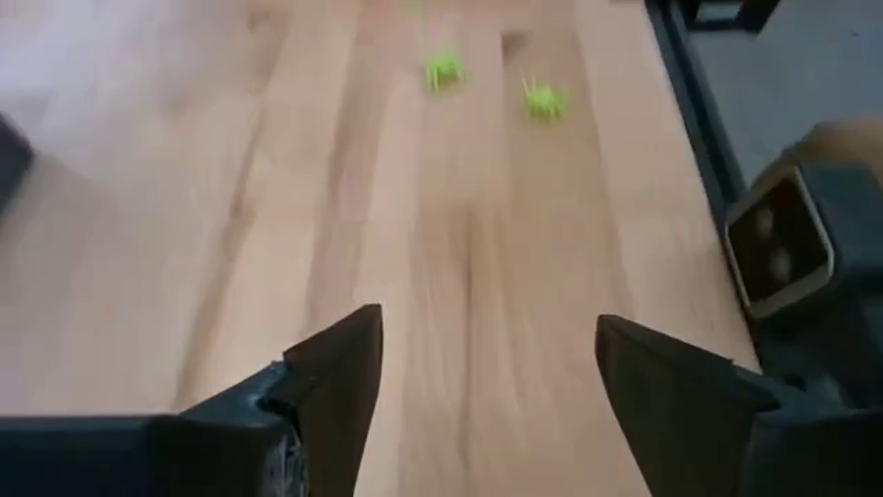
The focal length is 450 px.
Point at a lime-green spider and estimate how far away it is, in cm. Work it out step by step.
Pixel: (446, 73)
Opposite edges: (426, 77), (462, 62)
Size in the image = √((462 − 426)² + (77 − 62)²) = 39 px
Physical size ≈ 2.4 cm
Distance = focal length × physical size / size in the image = 450 × 2.4 / 39 = 27.7 cm
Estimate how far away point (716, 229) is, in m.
0.201
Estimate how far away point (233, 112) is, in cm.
26.0
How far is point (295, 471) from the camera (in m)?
0.060
